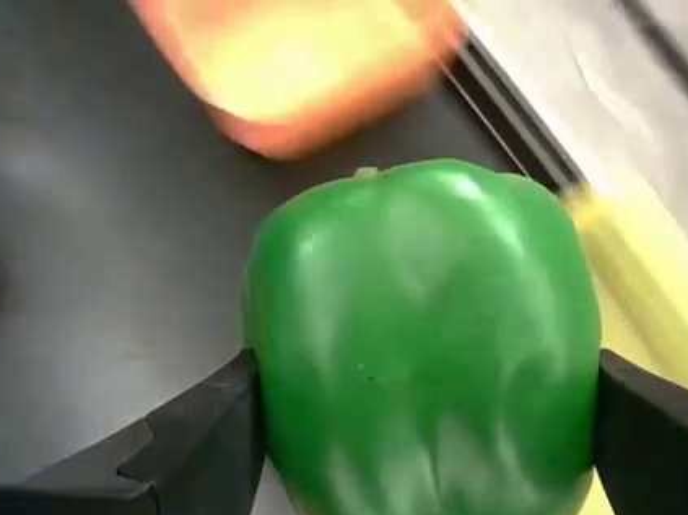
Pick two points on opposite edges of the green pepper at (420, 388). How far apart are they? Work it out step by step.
Real span ~ 5.8 cm
Opposite edges: (263, 413), (598, 360)
Apparent span = sqrt((598 - 263)**2 + (413 - 360)**2) = 339 px
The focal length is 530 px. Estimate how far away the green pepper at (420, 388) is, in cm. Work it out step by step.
Distance = focal length * real span / apparent span = 530 * 5.8 / 339 = 9.1 cm
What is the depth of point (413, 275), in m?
0.085
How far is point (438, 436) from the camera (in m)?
0.085
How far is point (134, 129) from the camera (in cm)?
30.0
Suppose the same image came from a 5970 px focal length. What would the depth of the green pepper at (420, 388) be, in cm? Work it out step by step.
Distance = focal length * real span / apparent span = 5970 * 5.8 / 339 = 102.1 cm
